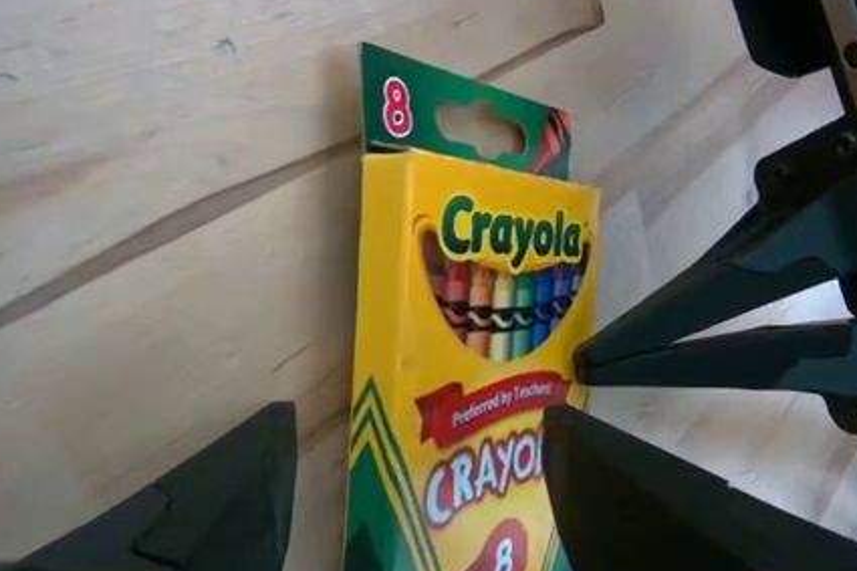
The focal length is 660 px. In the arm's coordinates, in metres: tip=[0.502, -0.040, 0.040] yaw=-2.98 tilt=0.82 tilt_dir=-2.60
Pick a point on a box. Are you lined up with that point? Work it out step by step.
Box: pixel (466, 430)
Going straight down, the gripper lands at: (402, 424)
Offset right in the image ≈ 0.018 m
Offset up in the image ≈ -0.004 m
Image right, in the arm's axes = (cos(yaw), sin(yaw)) = (cos(-2.98), sin(-2.98)) = (-0.987, -0.161)
Image up, in the arm's axes = (-sin(yaw), cos(yaw)) = (0.161, -0.987)
Move = offset right × image right + offset up × image up = 0.018 × (-0.987, -0.161) + (-0.004) × (0.161, -0.987) = (-0.018, 0.001) m
Goal = tip + move = (0.502, -0.040) + (-0.018, 0.001) = (0.484, -0.039) m
Length of the move = √((-0.018)² + 0.001²) = 0.018 m
Lined up (within 0.02 m)? 0.018 < 0.02, so yes
